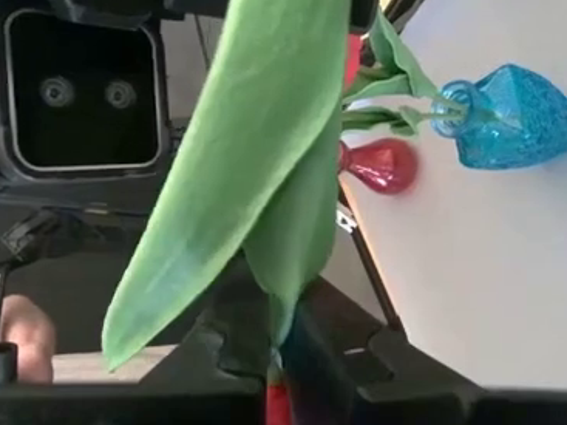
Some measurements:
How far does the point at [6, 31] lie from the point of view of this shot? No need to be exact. Approximately 119mm
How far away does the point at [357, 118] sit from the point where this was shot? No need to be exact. Approximately 296mm
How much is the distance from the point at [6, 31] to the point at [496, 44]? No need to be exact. Approximately 500mm
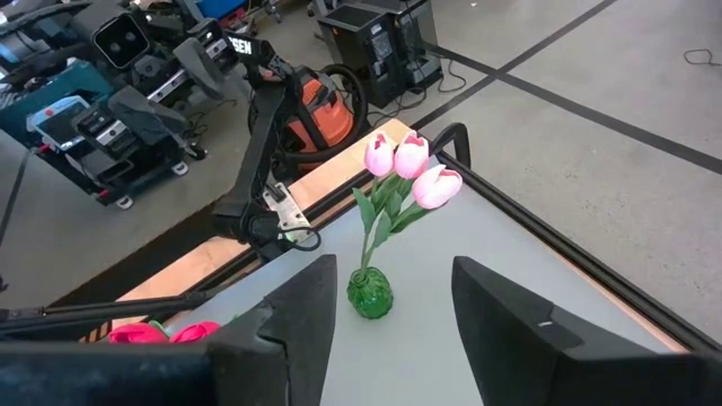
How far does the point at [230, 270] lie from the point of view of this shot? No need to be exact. Approximately 695mm
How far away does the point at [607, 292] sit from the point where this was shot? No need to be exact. Approximately 483mm
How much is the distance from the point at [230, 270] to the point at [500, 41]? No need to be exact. Approximately 2482mm
